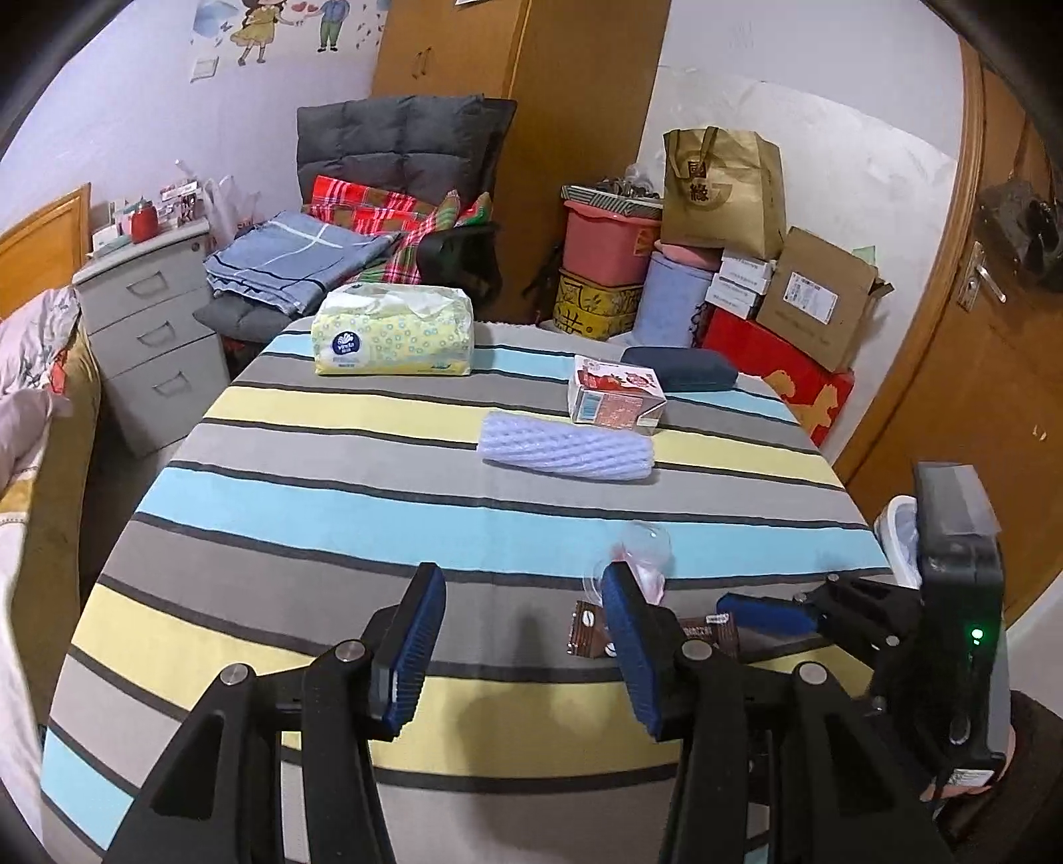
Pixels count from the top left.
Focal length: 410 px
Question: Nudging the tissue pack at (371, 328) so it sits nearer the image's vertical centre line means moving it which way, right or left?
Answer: Right.

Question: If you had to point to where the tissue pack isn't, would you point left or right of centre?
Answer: Right.

